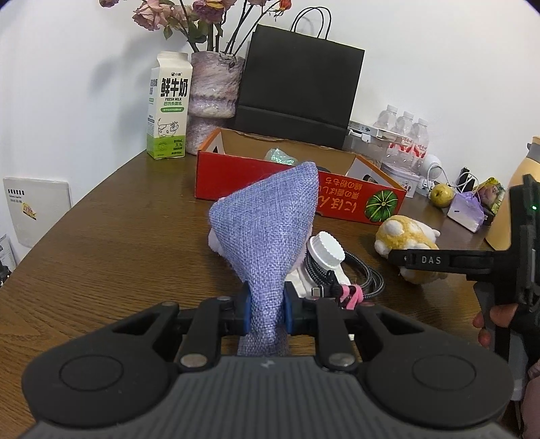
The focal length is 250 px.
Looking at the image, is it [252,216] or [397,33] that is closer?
[252,216]

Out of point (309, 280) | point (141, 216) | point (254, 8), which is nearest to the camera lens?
point (309, 280)

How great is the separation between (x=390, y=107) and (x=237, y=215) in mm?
636

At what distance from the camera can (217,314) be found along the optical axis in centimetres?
8.7

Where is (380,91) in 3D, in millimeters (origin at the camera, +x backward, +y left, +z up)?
(-587, -315, 377)

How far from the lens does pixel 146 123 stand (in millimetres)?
589

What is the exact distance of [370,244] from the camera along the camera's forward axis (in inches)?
12.97

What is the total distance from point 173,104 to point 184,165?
0.130m

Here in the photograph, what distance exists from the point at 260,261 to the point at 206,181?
228 millimetres

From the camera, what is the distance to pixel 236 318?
0.093m

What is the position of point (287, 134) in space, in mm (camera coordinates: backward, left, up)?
(-532, -40, 202)

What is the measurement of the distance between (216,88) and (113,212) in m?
0.334

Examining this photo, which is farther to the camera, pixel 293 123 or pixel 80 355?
pixel 293 123

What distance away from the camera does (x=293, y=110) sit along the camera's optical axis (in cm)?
51.1

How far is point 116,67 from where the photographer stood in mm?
495

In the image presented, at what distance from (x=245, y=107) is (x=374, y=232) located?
36.5 cm

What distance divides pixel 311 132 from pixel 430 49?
51.5 cm

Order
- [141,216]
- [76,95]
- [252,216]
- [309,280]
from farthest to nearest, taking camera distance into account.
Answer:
1. [76,95]
2. [141,216]
3. [309,280]
4. [252,216]

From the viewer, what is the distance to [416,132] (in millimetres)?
631

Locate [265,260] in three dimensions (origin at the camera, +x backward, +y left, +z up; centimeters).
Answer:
(-13.8, 0.2, -1.9)

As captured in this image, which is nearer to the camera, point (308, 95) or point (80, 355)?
point (80, 355)

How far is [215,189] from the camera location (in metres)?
0.342

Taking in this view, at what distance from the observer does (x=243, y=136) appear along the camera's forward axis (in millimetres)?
519
